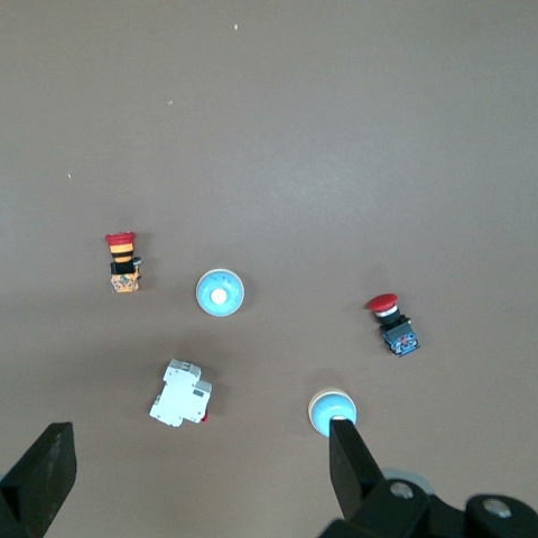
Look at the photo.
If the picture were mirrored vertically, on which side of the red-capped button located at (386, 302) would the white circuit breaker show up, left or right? left
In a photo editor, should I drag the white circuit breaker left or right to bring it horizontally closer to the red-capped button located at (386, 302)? right
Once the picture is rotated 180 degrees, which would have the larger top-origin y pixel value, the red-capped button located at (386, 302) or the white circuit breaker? the red-capped button
